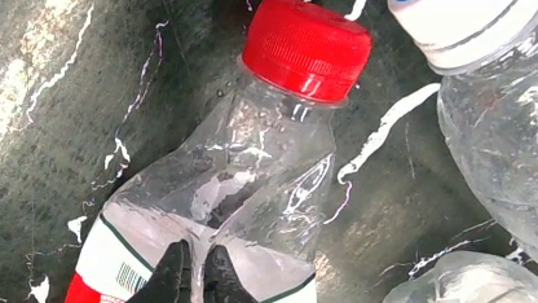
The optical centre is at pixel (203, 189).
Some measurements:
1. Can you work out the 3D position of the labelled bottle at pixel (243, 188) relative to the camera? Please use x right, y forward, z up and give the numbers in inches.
(0.5, 5.7, 0.0)
